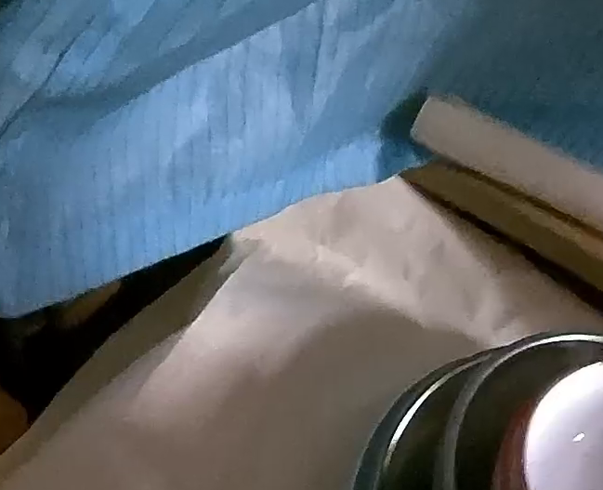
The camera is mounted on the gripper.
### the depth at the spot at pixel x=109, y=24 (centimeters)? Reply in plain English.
The spot at pixel x=109, y=24 appears at a camera distance of 12.9 centimeters.

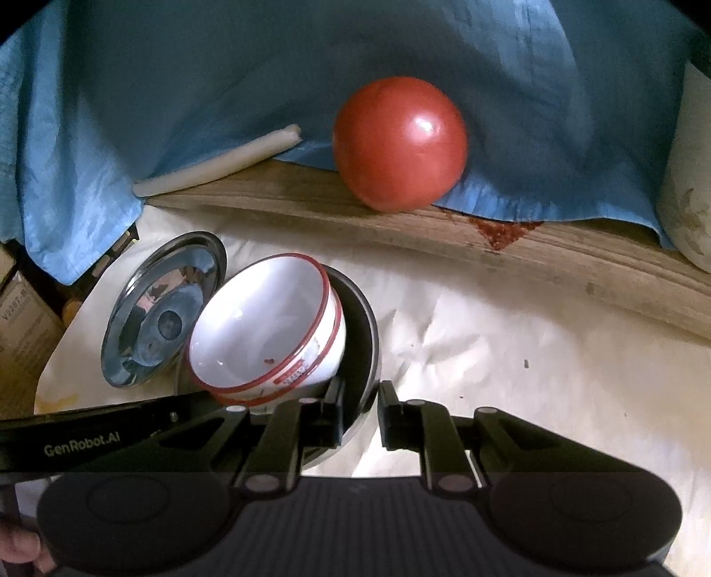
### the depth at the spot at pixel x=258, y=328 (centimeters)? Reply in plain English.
The spot at pixel x=258, y=328 appears at a camera distance of 14.5 centimeters.

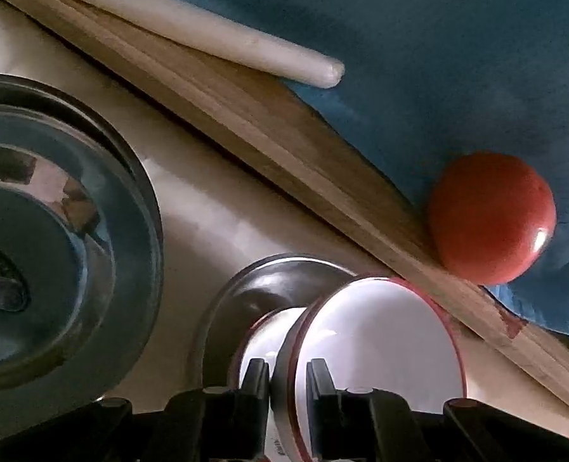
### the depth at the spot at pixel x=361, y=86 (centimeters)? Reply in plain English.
The spot at pixel x=361, y=86 appears at a camera distance of 25.4 centimeters.

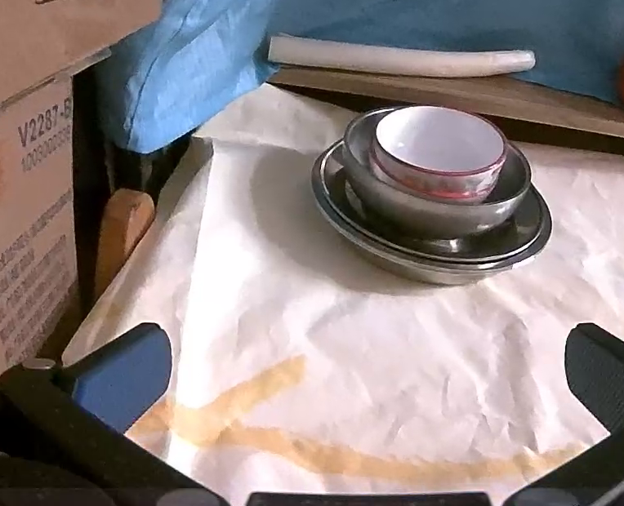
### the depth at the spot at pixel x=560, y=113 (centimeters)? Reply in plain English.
The spot at pixel x=560, y=113 appears at a camera distance of 46.1 centimeters.

